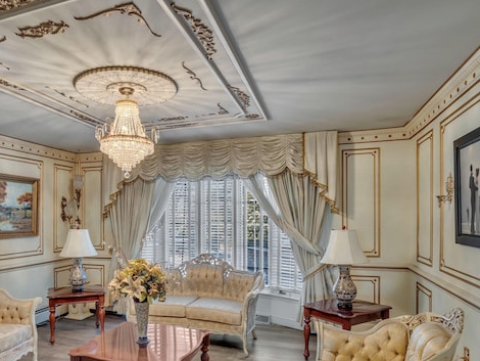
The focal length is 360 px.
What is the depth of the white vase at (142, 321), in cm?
301.6
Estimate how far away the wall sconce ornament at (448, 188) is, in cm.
288.5
